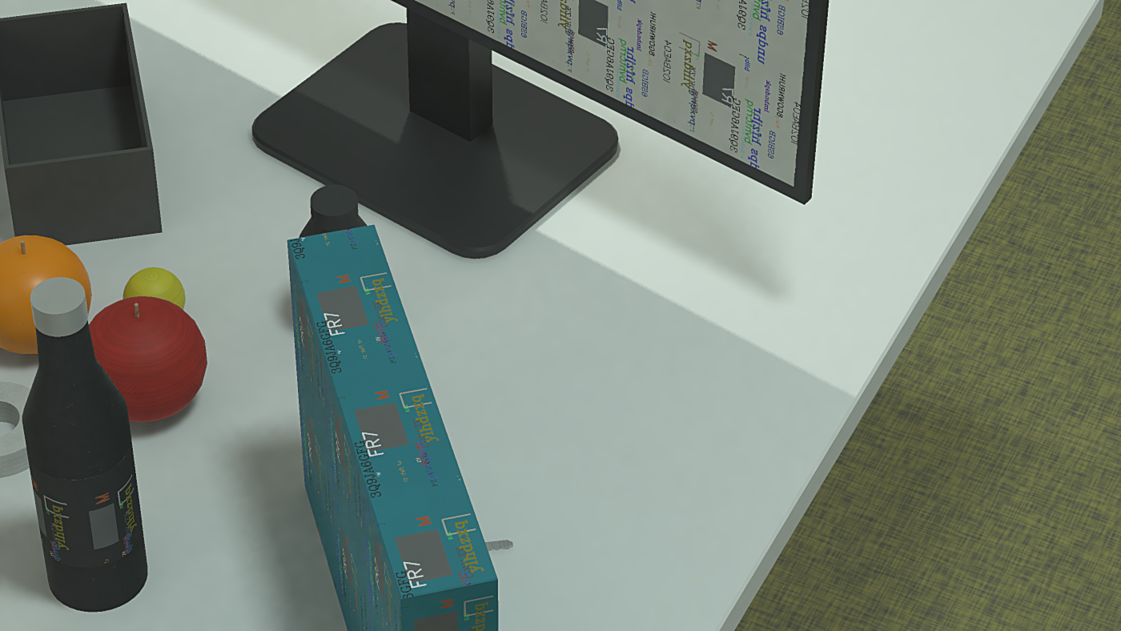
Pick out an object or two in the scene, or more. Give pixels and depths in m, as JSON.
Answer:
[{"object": "monitor", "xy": [528, 144], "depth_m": 2.098}, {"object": "bottle", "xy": [81, 460], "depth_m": 1.708}]

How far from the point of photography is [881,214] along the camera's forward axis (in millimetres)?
2063

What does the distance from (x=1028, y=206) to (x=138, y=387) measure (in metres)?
1.647

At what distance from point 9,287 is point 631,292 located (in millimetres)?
408

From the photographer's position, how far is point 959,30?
7.258ft

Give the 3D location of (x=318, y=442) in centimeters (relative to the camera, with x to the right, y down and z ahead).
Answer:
(-14.2, 7.4, 176.0)

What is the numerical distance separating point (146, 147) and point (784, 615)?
3.554 ft

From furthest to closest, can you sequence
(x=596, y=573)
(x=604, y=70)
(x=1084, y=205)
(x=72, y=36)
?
(x=1084, y=205) > (x=72, y=36) > (x=604, y=70) > (x=596, y=573)

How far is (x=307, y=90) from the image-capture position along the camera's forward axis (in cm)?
213.9

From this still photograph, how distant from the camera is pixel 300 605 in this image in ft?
5.912

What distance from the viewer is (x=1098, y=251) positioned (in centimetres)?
325.5

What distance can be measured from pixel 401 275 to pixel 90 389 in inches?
14.34

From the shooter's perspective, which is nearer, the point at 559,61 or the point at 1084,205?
the point at 559,61

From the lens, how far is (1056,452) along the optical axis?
9.955ft

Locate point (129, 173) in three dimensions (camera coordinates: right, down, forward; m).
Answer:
(-0.287, -0.095, 2.001)

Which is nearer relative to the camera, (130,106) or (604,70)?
(604,70)

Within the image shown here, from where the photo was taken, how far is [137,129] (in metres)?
2.117

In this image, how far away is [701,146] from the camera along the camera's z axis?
1.933 meters
